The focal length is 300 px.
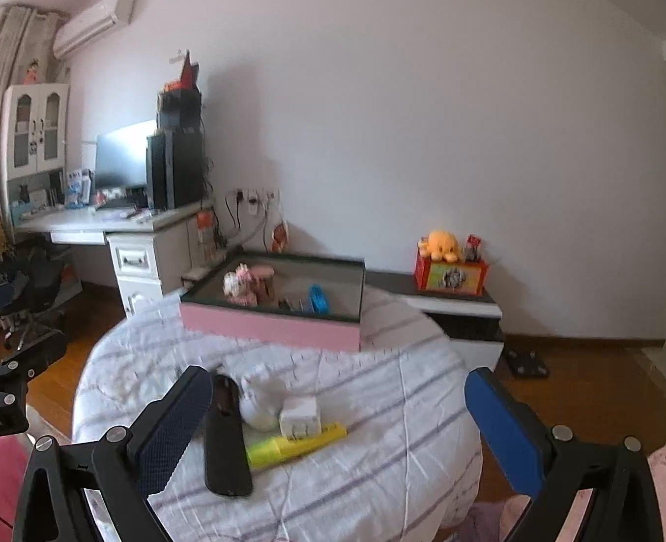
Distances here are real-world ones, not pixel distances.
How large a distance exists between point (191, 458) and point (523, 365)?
171.8 centimetres

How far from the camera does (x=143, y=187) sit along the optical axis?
4.636 feet

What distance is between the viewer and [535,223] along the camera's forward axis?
136.5 cm

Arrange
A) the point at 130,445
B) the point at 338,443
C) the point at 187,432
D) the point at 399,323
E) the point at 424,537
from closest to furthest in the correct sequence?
the point at 130,445
the point at 187,432
the point at 424,537
the point at 338,443
the point at 399,323

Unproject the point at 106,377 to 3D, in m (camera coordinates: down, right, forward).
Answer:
(0.138, -0.301, 0.301)

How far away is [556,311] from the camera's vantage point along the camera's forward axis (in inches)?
59.57

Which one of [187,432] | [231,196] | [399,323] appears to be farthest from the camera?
[231,196]

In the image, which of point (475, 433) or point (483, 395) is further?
point (475, 433)

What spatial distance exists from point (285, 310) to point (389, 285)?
40.45 inches

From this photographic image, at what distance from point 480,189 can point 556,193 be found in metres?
0.485

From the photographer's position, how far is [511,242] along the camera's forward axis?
141.9 cm

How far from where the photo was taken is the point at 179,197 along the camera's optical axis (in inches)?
49.11

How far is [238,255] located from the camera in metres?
0.630

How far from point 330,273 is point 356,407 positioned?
1.119 ft

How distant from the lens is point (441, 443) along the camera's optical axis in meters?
0.263

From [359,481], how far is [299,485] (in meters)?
0.054

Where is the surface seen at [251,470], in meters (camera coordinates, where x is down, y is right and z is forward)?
(0.182, -0.076, 0.228)

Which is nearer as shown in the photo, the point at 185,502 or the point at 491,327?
the point at 185,502

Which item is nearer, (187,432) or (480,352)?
(187,432)

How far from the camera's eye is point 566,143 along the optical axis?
3.879ft

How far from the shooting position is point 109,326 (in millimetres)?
1518

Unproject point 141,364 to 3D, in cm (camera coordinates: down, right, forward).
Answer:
(12.5, -26.2, 34.1)

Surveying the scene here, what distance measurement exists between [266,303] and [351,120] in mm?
1128
